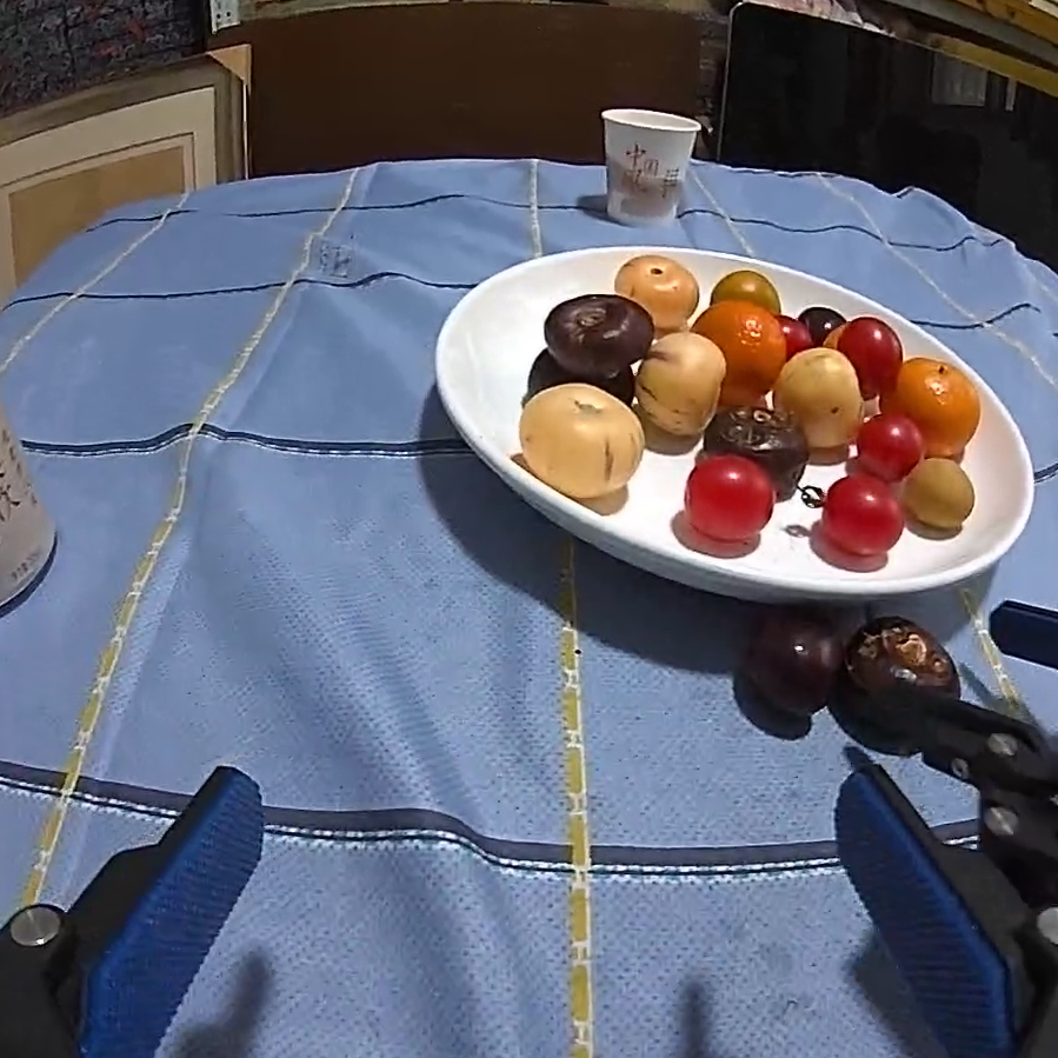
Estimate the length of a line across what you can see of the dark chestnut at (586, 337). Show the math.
Real span ≈ 4.2 cm
Edges: (545, 337), (653, 337)
Apparent span = 653 - 545 = 108 px
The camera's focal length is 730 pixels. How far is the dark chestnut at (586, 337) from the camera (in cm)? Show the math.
Distance = focal length × real span / apparent span = 730 × 4.2 / 108 = 28.4 cm
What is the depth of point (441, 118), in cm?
109.7
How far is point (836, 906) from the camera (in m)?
0.168
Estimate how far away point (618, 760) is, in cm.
19.8
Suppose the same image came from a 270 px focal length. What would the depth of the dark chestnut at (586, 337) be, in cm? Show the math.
Distance = focal length × real span / apparent span = 270 × 4.2 / 108 = 10.5 cm
